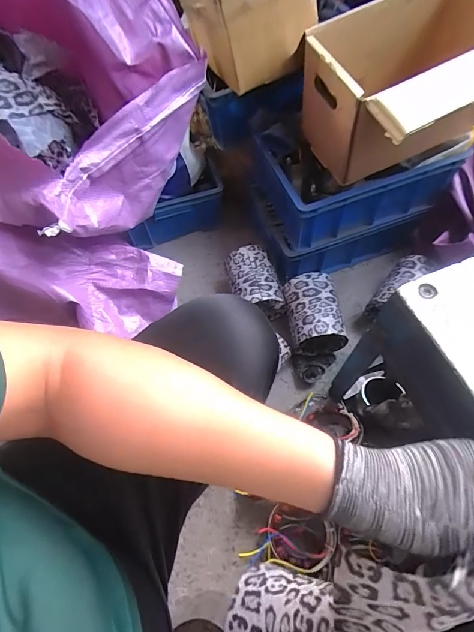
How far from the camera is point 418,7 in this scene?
658mm

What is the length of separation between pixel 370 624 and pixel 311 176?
835 mm

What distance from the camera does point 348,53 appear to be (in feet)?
2.275

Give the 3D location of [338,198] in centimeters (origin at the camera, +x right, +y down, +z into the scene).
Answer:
(20.6, -24.1, 70.8)

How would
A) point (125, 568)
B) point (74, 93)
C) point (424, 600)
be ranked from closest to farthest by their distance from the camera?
point (424, 600) < point (125, 568) < point (74, 93)

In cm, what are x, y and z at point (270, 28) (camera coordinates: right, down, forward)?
(6.3, -54.0, 65.2)

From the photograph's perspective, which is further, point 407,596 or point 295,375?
point 295,375

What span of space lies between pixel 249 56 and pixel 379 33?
0.257 metres

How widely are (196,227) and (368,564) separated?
3.052 feet

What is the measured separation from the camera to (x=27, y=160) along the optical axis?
1.507ft

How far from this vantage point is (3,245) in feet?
1.643

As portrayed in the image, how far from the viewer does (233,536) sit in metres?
0.691

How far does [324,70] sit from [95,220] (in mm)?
466

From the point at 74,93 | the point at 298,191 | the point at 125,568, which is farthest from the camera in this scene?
the point at 298,191

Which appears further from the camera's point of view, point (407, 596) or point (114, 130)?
point (114, 130)

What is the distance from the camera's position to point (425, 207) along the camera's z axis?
0.824 m

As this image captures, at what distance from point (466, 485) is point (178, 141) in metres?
0.622

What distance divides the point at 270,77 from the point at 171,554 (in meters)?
0.855

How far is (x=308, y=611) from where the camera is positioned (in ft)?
1.156

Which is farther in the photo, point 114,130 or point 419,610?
point 114,130

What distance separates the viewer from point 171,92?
0.546 metres

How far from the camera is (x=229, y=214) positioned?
103.2cm

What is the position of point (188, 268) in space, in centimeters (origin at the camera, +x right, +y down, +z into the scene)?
(-14.5, -14.1, 102.9)
